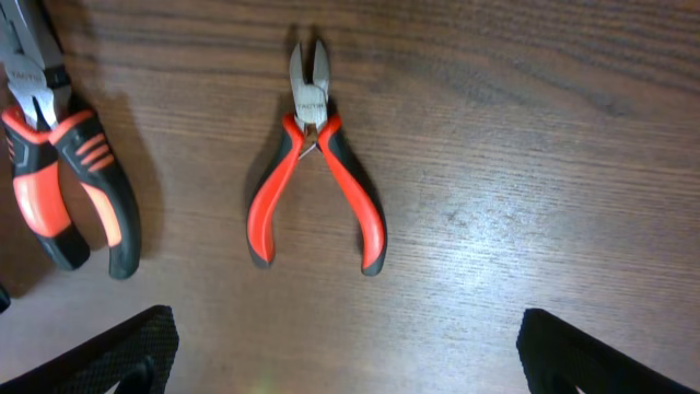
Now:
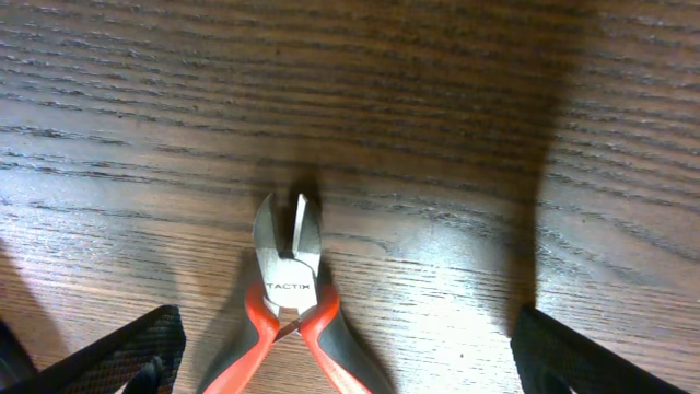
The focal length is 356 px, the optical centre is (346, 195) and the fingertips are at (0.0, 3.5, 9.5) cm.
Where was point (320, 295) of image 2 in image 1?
[329, 114]
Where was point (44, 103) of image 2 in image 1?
out of view
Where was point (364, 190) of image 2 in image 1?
[355, 44]
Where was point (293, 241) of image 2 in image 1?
[313, 72]
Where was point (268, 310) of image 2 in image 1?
[297, 126]
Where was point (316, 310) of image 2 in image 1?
[327, 123]
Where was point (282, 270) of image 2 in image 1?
[306, 94]
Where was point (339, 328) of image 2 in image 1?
[342, 143]
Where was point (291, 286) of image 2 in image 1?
[312, 105]
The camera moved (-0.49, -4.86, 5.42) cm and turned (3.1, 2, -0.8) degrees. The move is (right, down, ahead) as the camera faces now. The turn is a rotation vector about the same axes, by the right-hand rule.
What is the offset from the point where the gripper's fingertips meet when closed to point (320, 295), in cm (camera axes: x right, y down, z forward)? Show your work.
Same point in image 1: (329, 114)
Lens distortion: small
With the camera's turn undone = (329, 114) rotated by (-3.1, -2, 0.8) degrees = (318, 134)
Disparity in y = 134 − 295 = -161 px
Pixels from centre = 134 − 195 = -61 px
Depth = (focal length × move down − pixels from centre × move ahead) ÷ disparity = (356 × (-4.86) − (-61) × 5.42) ÷ (-161) = (-1730.16 − (-330.62)) ÷ (-161) = -1399.54 ÷ (-161) = 8.7 cm
Right of the camera = (x − centre x) × depth ÷ focal length = (320 − 346) × 8.7 ÷ 356 = -0.6 cm
Down from the camera = (y − centre y) × depth ÷ focal length = (295 − 195) × 8.7 ÷ 356 = 2.4 cm
From the fingertips = (right, down, depth) − fingertips = (-0.6, 2.4, 8.7) − (0.0, 3.5, 9.5) = (-0.6, -1.1, -0.8) cm
Between the fingers? maybe
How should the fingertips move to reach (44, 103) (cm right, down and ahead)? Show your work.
Same point in image 1: out of view, so can't triangulate
Depth ≈ 7.8 cm
Right of the camera = (x − centre x) × depth ÷ focal length = (44 − 346) × 7.8 ÷ 356 = -6.6 cm
Down from the camera = (y − centre y) × depth ÷ focal length = (103 − 195) × 7.8 ÷ 356 = -2.0 cm
From the fingertips = (right, down, depth) − fingertips = (-6.6, -2.0, 7.8) − (0.0, 3.5, 9.5) = (-6.6, -5.5, -1.7) cm
Between the fingers? no
